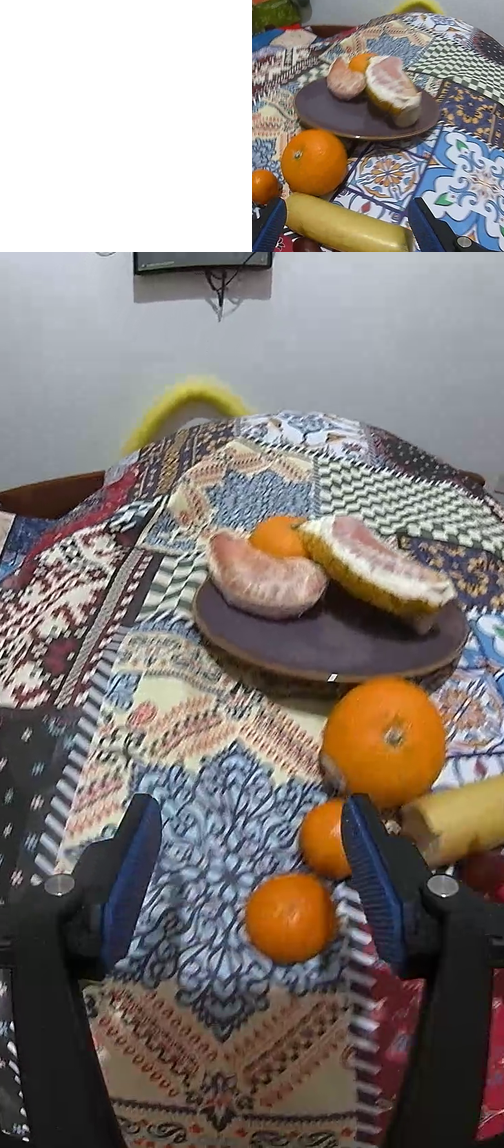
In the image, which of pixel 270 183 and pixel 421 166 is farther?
pixel 421 166

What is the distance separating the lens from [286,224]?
0.459 feet

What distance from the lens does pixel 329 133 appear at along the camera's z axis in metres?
0.18

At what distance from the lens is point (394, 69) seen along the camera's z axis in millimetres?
255

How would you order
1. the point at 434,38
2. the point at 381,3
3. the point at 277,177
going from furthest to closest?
the point at 381,3 → the point at 434,38 → the point at 277,177

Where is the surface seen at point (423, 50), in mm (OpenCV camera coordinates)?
(104, -168, 426)

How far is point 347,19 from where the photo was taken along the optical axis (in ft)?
4.69

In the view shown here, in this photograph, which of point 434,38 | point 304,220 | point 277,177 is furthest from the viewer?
point 434,38

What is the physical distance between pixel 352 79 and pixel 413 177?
15.9 cm

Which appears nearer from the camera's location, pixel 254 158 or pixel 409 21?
pixel 254 158

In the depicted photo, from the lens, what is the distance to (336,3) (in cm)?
135.4

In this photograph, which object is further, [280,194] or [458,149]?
[458,149]

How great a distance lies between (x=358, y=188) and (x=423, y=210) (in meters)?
0.10

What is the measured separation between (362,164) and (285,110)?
0.451 ft

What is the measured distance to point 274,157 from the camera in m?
0.20

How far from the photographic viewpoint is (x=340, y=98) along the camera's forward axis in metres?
0.29

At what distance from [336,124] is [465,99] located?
0.672 ft

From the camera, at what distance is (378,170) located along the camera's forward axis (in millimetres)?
201

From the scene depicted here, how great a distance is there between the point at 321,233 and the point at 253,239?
0.07 m

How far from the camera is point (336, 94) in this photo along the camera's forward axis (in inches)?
11.16

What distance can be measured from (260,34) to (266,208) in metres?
1.10

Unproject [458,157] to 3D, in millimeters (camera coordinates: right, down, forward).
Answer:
(89, 33, 211)

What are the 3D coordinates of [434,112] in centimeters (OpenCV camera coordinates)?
(7.2, -1.8, 25.6)
